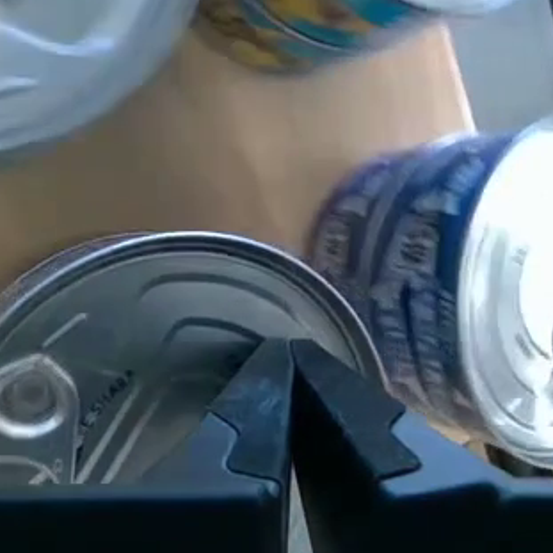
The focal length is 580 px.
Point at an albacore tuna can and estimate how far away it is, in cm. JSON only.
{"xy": [498, 251], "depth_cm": 12.2}
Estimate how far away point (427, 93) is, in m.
0.210
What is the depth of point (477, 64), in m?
1.313
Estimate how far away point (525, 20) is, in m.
1.366
